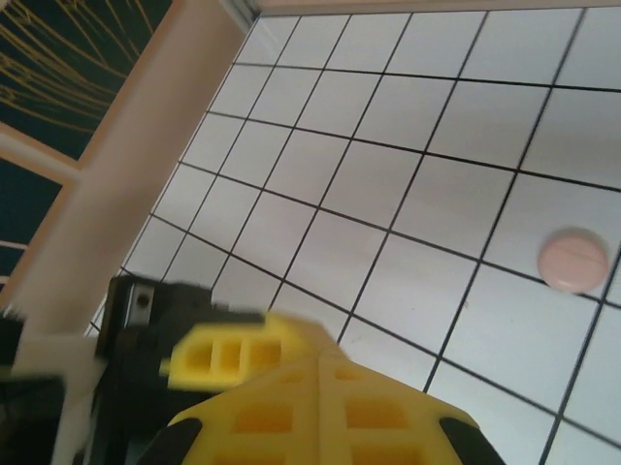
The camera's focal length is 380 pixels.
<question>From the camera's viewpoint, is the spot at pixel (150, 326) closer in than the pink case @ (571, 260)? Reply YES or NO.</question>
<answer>YES</answer>
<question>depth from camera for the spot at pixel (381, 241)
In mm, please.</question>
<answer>425</answer>
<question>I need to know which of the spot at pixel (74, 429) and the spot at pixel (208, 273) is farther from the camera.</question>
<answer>spot at pixel (208, 273)</answer>
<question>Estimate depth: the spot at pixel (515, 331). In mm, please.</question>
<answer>335</answer>
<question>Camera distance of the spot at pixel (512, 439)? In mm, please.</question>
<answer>310</answer>
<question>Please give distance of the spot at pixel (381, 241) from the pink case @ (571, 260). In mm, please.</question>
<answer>177</answer>
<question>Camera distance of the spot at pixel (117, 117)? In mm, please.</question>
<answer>618</answer>
